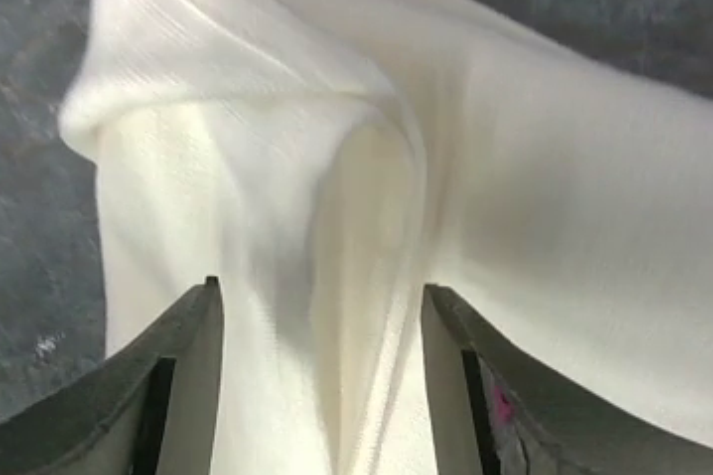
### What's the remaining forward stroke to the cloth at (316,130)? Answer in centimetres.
about 2.5 centimetres

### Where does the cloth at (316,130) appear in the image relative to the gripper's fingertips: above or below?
above

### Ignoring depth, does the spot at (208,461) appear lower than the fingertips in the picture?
yes

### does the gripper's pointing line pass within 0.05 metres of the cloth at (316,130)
yes

